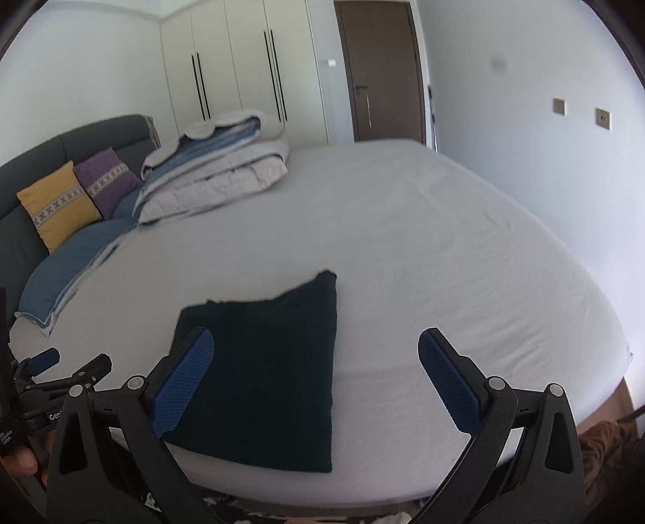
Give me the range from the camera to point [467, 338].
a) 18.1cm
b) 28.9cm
b
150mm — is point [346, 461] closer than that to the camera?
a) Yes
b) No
b
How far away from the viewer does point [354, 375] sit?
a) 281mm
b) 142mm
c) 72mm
a
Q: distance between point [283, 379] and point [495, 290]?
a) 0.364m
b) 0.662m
a
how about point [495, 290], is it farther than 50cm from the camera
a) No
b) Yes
a
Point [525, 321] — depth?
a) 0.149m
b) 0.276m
b
